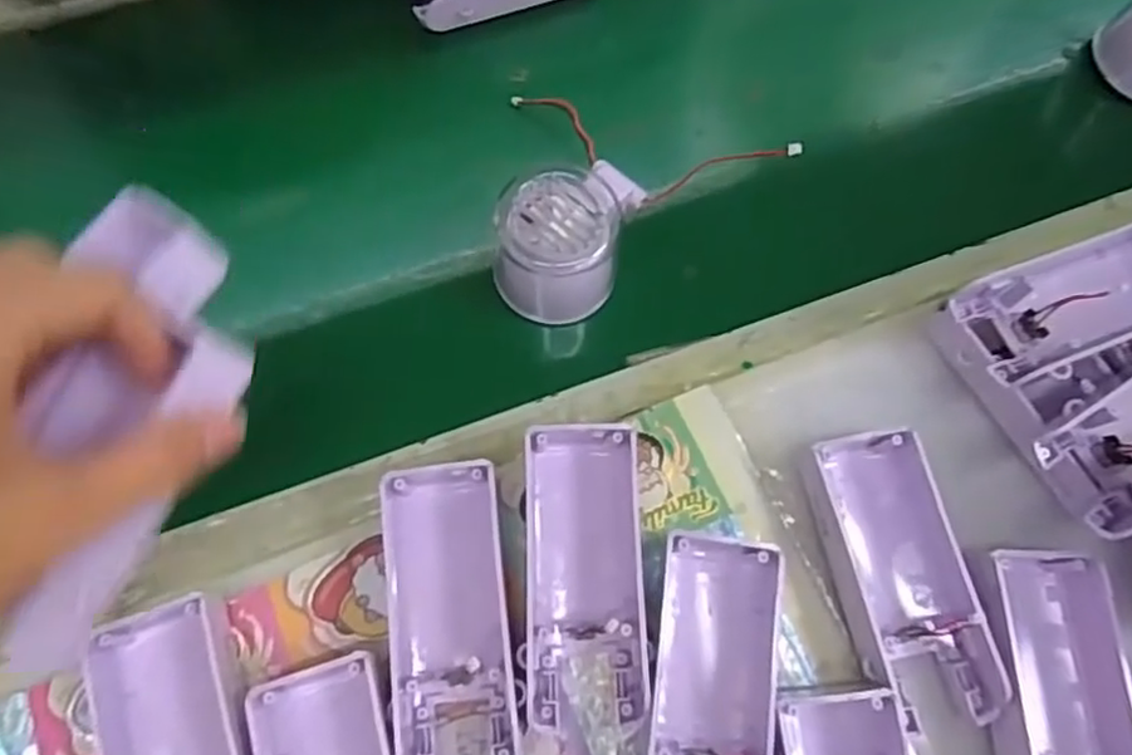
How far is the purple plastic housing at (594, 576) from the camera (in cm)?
31.1
